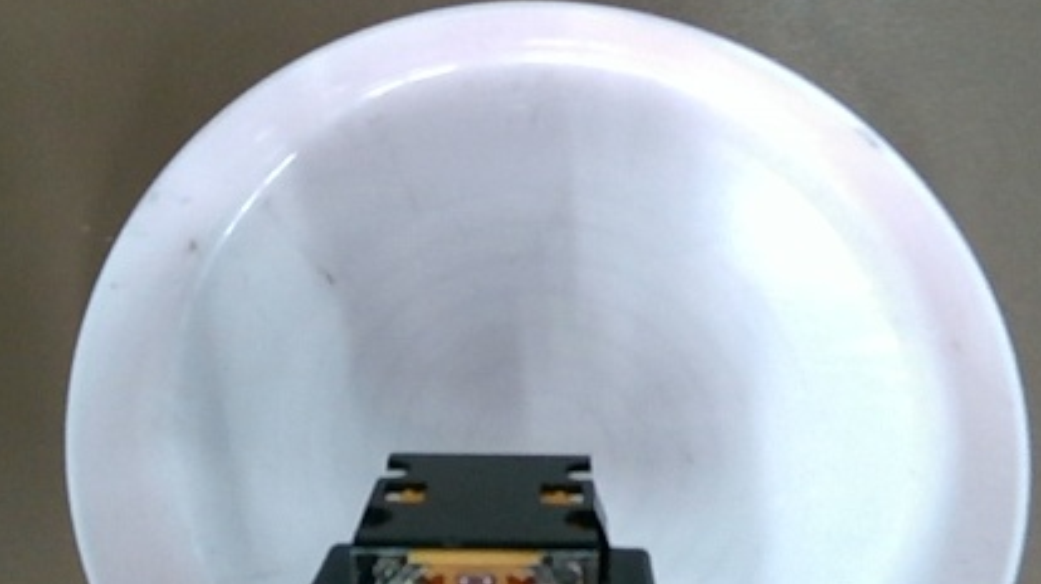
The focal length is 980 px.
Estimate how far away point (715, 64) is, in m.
0.177
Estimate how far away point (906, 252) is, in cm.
18.3
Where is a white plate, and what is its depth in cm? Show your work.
Position in the image: (506, 225)
Edges: (78, 341), (1015, 368)
Apparent size = √((1015 − 78)² + (368 − 341)²) = 937 px
True size ≈ 17.9 cm
Distance from the camera = focal length × true size / apparent size = 980 × 17.9 / 937 = 18.7 cm
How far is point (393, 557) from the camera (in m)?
0.130
